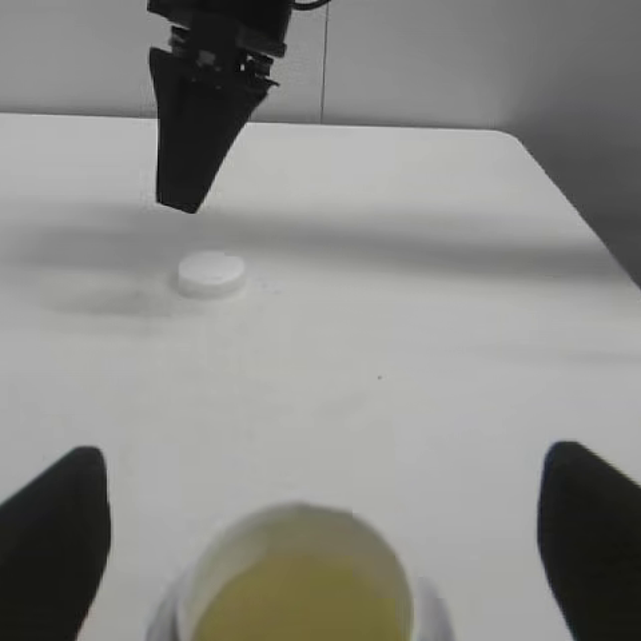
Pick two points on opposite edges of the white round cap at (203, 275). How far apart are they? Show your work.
Actual span ≈ 4.3 cm
Edges: (176, 275), (245, 275)
Apparent span = 245 - 176 = 69 px
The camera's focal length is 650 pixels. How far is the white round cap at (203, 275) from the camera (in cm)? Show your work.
Depth = focal length · actual span / apparent span = 650 · 4.3 / 69 = 40.5 cm
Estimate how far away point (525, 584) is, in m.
0.245
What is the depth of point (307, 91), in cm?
72.9
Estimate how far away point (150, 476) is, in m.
0.285
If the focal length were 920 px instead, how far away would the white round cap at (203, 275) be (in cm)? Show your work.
Depth = focal length · actual span / apparent span = 920 · 4.3 / 69 = 57.3 cm
